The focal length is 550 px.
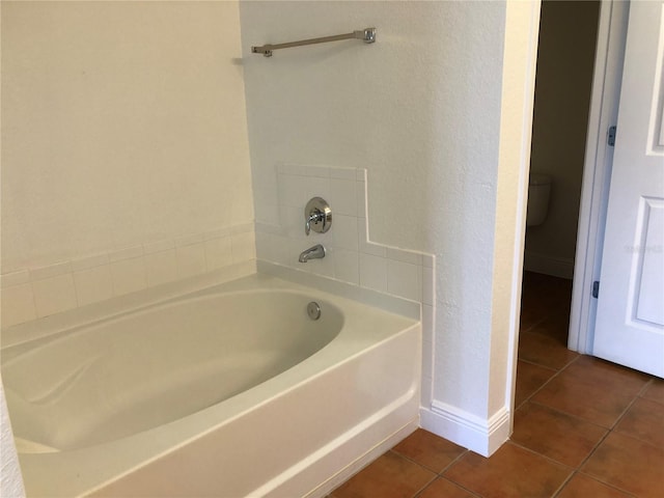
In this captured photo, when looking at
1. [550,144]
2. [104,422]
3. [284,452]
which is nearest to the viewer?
[284,452]

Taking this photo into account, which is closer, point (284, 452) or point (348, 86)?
point (284, 452)

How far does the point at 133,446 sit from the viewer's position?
1299 millimetres

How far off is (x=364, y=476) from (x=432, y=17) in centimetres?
148

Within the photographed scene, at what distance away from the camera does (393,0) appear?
5.86ft

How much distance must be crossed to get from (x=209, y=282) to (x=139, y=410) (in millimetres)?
606

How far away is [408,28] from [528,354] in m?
1.62

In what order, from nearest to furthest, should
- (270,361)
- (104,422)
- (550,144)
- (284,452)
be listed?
1. (284,452)
2. (104,422)
3. (270,361)
4. (550,144)

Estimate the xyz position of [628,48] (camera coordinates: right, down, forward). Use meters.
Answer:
(1.16, -0.79, 2.14)

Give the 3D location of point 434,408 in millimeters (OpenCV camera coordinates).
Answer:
(373, 581, 1992)

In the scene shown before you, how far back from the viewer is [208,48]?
2.22 metres

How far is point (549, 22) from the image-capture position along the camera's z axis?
341 cm

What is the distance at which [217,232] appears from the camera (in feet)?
7.80

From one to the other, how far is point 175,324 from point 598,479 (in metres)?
1.60

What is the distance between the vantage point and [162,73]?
2.09 metres

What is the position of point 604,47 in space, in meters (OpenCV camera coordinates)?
(1.12, -0.83, 2.24)

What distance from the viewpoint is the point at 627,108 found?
7.18ft

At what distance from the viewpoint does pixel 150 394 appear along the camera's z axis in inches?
82.3

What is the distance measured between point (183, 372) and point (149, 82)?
1.14 metres

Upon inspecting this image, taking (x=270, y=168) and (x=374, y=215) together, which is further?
(x=270, y=168)

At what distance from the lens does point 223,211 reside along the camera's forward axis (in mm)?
2400

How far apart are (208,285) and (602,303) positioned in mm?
1750

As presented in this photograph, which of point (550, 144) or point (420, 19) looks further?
point (550, 144)
